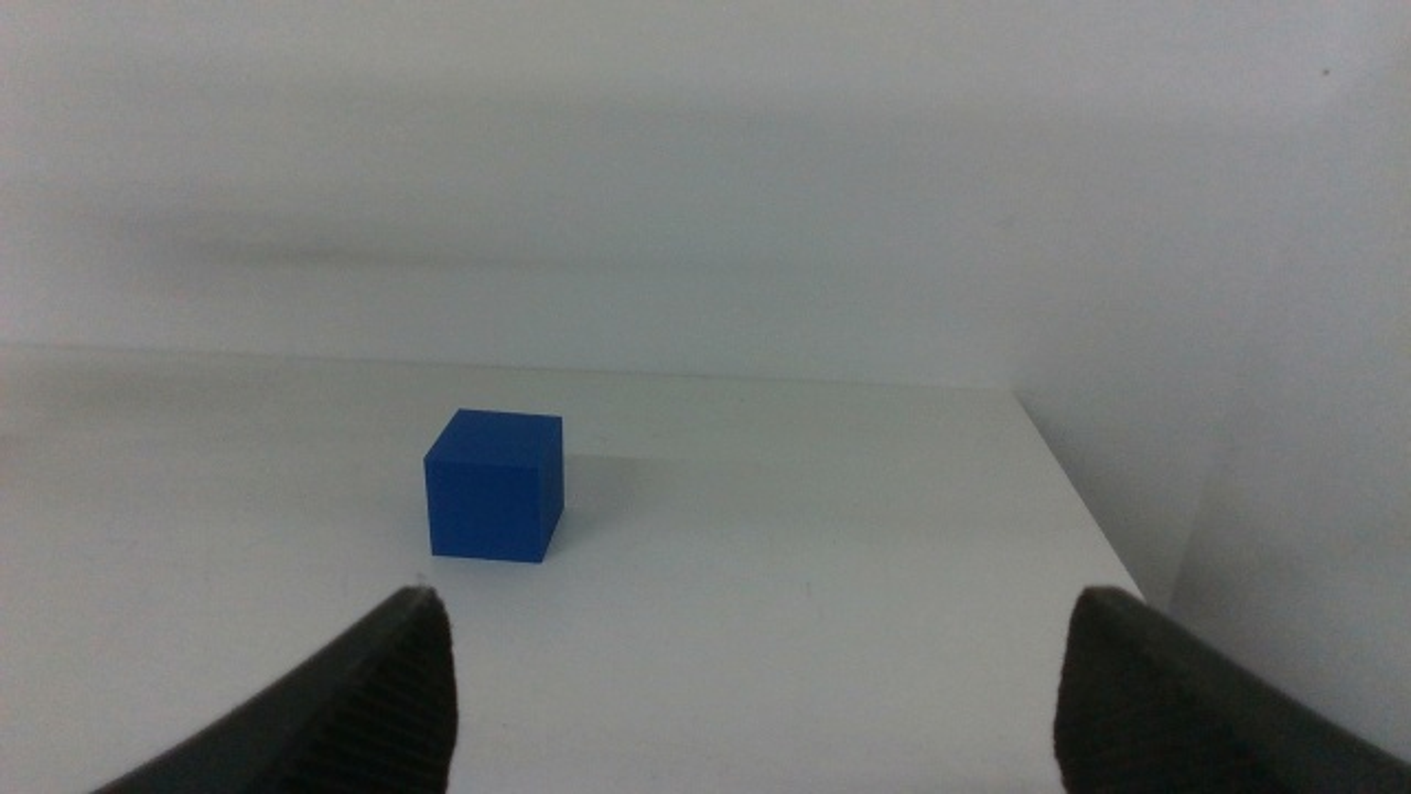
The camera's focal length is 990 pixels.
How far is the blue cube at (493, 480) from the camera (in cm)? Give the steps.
Physical size ≈ 6.9 cm
Edges: (488, 560), (498, 412)
Size in the image = √((498 - 488)² + (560 - 412)²) = 148 px
Depth = focal length · physical size / size in the image = 990 · 6.9 / 148 = 46.2 cm
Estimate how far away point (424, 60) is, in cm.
56.9
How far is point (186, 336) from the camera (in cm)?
64.5
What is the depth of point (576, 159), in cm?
59.2
